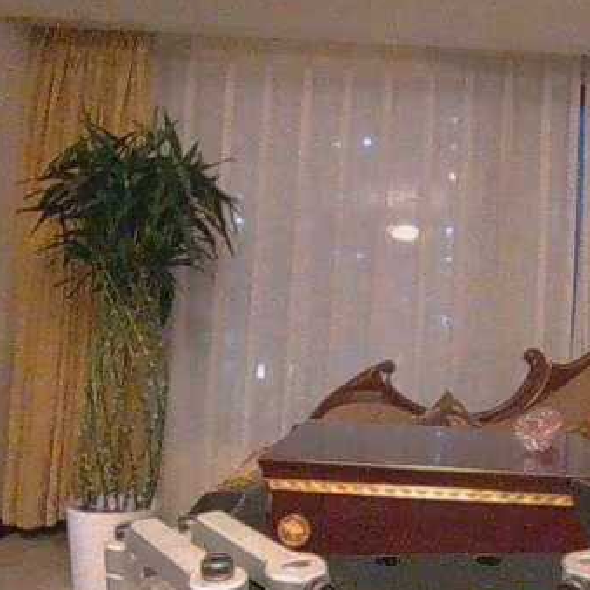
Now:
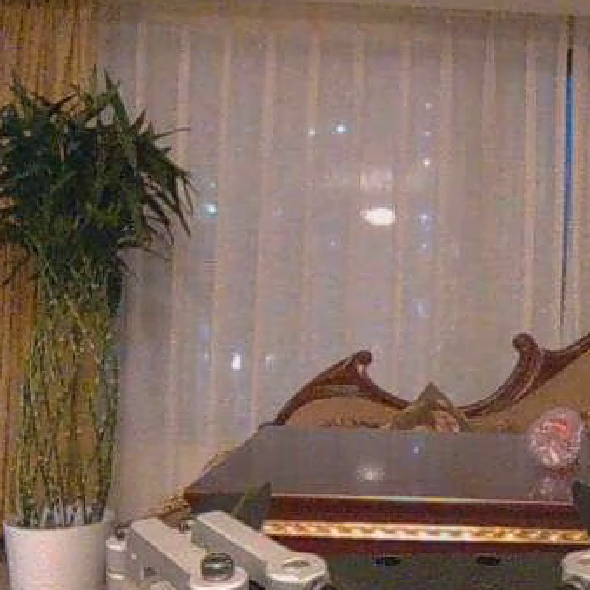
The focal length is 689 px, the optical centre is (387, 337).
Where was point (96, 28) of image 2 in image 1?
[151, 65]
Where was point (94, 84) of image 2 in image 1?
[154, 121]
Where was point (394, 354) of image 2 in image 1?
[415, 364]
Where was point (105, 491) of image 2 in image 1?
[154, 482]
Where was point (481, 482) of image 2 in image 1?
[474, 460]
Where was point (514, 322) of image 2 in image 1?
[527, 337]
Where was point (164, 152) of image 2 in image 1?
[212, 180]
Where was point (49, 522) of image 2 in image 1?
[105, 507]
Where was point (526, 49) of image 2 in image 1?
[542, 85]
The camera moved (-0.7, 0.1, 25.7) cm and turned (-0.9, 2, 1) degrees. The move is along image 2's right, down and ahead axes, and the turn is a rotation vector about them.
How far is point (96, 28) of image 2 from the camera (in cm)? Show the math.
In image 1: (151, 65)
Lens distortion: small
With the camera's turn undone = (151, 65) rotated by (0.9, -2, -1) degrees = (117, 53)
Disparity in y = 53 - 28 = 25 px
Pixels from centre = 53 - 337 = -284 px
Depth = (focal length * move down - pixels from centre * move ahead) / disparity = (689 * 0.1 - (-284) * 25.7) / 25 = (68.9 - (-7298.8)) / 25 = 7367.7 / 25 = 294.7 cm
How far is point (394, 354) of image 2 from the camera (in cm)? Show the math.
In image 1: (415, 364)
Lens distortion: small
With the camera's turn undone = (415, 364) rotated by (0.9, -2, -1) degrees = (391, 353)
Disparity in x = 391 - 394 = -3 px, too small to triangulate
Depth by eye: about 303.6 cm
